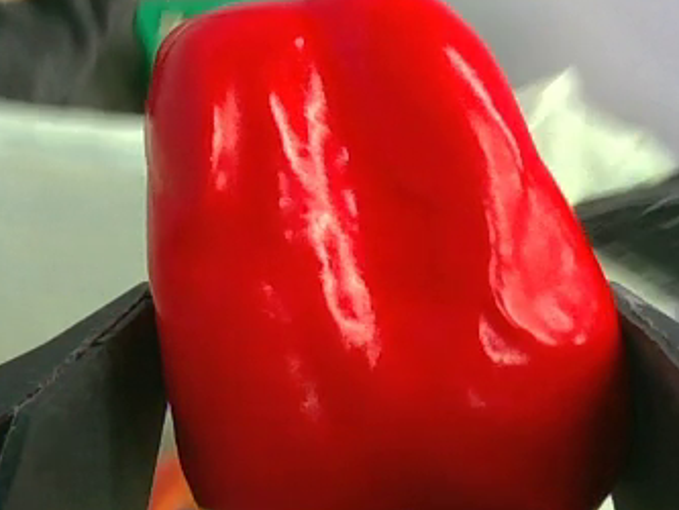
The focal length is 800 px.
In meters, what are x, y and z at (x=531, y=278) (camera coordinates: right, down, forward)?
(0.026, 0.003, 0.108)

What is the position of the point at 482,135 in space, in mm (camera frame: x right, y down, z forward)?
(20, -17, 109)

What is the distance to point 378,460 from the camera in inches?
4.19

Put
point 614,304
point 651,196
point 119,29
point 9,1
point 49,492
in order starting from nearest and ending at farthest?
point 49,492 → point 614,304 → point 651,196 → point 9,1 → point 119,29

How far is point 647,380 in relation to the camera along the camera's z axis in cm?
11.7

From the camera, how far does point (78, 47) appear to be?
0.482 meters

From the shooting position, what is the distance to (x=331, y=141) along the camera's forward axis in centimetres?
11.1

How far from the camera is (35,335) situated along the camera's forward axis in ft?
0.962

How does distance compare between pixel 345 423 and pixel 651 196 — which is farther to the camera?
pixel 651 196

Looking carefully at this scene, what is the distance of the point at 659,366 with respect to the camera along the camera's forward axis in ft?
0.363

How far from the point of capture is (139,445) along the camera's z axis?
0.444ft

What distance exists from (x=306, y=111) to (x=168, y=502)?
1.029 feet

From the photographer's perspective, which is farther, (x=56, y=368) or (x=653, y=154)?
(x=653, y=154)

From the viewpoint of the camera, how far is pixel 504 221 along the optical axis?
0.108 meters

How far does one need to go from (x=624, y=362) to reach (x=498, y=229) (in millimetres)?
33

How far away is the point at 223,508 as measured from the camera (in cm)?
11.2

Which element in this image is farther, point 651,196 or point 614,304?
point 651,196

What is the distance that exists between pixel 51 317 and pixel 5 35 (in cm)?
23.5

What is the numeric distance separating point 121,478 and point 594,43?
0.574m

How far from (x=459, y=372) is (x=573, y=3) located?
0.552 metres

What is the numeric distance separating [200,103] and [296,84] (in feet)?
0.044

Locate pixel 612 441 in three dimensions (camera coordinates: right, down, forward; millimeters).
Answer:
(40, 27, 117)

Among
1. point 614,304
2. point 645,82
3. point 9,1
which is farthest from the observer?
point 645,82
